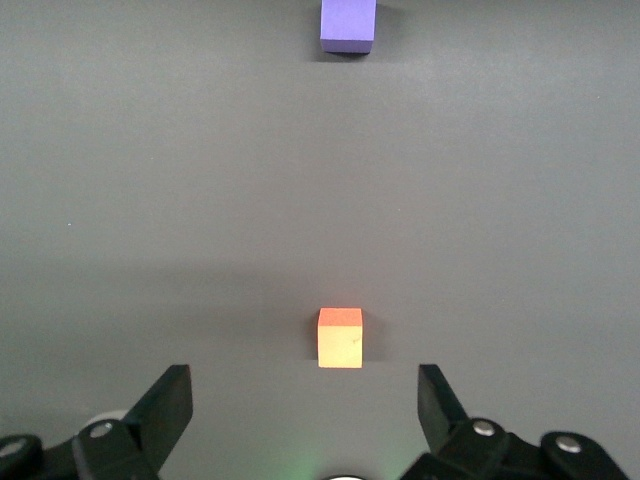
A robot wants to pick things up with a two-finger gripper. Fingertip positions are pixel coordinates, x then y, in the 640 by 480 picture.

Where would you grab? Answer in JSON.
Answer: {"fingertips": [[312, 334], [368, 336]]}

